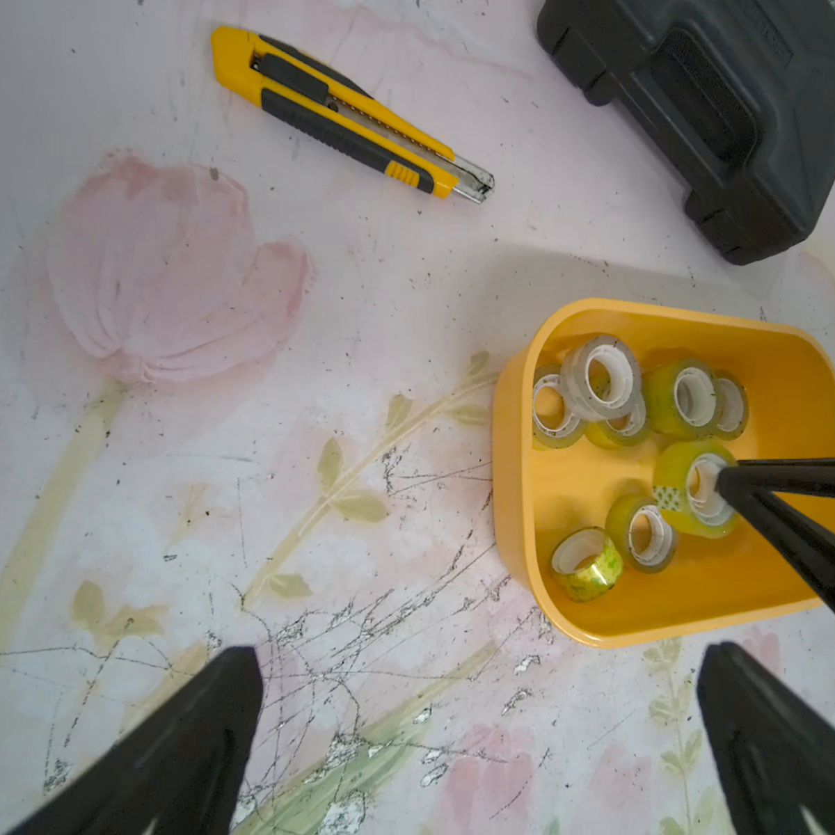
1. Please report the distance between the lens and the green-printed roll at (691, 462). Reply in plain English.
Seen from the camera, the green-printed roll at (691, 462) lies at a depth of 295 mm.
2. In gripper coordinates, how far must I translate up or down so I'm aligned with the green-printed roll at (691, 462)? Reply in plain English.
The gripper's vertical error to the green-printed roll at (691, 462), expressed in its own frame, is 74 mm down.
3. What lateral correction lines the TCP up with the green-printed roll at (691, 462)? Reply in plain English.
The left/right displacement of the green-printed roll at (691, 462) relative to the tool tip is 132 mm right.
